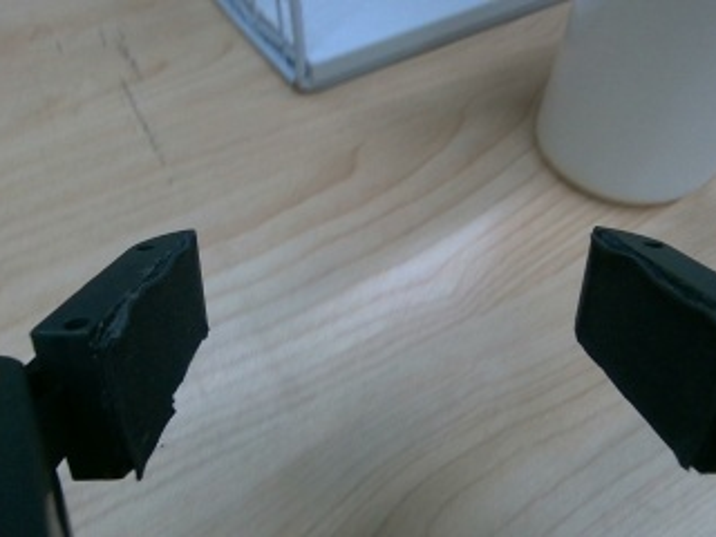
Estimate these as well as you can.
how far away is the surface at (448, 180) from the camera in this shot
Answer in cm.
Approx. 18.2 cm.
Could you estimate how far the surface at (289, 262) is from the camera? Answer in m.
Approx. 0.159 m.
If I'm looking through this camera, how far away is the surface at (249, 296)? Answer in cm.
Approx. 15.2 cm.
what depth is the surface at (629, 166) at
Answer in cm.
Approx. 16.2 cm.
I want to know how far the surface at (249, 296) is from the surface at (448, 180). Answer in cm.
Approx. 8.5 cm.
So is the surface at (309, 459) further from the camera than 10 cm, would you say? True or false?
True.
